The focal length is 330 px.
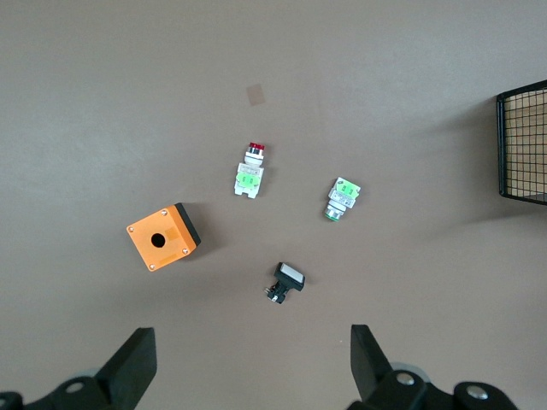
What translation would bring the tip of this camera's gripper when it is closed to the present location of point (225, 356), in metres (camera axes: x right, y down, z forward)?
(-0.080, 0.201, 0.422)

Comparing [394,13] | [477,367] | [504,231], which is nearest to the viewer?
[394,13]

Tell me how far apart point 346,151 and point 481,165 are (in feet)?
0.696

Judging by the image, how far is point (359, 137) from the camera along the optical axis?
1.687ft

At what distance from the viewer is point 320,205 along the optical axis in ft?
1.753

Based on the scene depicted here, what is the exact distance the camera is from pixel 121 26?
501 mm

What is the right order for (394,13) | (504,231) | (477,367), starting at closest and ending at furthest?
(394,13), (504,231), (477,367)

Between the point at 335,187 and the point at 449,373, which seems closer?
the point at 335,187

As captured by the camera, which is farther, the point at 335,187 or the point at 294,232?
the point at 294,232

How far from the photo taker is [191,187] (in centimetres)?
53.8

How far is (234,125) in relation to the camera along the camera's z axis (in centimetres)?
51.9

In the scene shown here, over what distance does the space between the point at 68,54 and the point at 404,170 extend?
21.85 inches

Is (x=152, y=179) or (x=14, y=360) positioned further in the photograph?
(x=14, y=360)

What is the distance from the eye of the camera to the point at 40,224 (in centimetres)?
55.8

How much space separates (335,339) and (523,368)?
327mm

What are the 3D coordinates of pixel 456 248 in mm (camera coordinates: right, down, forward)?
(295, 66, 537)

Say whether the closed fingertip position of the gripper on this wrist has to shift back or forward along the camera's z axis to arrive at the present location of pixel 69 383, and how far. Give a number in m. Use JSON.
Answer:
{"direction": "back", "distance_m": 0.060}

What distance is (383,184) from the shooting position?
1.723 feet

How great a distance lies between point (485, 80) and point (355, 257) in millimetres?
333

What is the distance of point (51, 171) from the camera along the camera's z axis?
54.2cm

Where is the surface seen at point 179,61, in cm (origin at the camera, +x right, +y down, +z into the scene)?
(-14.9, -22.6, 50.6)

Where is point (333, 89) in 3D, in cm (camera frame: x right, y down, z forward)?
(8.8, -18.2, 50.4)

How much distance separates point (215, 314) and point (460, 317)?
41.7 centimetres

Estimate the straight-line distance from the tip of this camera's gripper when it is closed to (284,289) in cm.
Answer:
38.4

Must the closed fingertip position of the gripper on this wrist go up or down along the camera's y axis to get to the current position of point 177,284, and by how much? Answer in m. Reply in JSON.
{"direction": "down", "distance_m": 0.069}

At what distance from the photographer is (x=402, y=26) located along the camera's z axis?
1.593ft

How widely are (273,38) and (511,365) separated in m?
0.672
